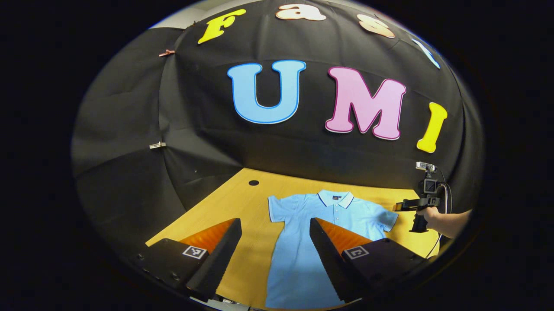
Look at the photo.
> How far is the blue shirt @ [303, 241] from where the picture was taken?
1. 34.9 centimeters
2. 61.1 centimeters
1
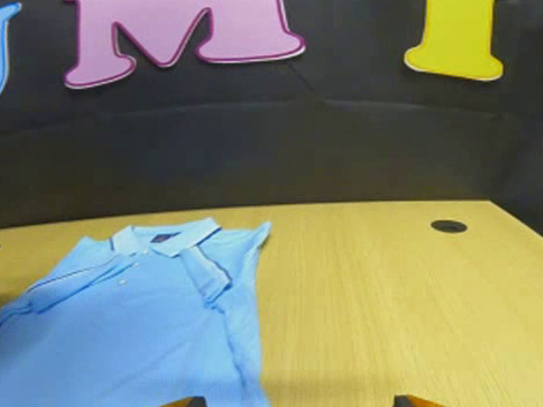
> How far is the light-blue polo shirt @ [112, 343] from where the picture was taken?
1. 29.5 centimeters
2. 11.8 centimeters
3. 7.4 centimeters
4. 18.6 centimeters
1
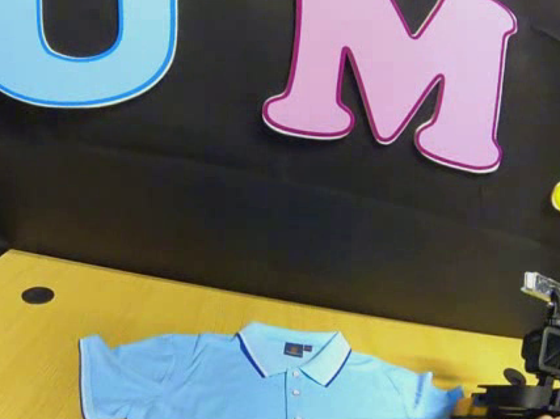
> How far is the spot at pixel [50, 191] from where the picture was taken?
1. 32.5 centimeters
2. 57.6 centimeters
2
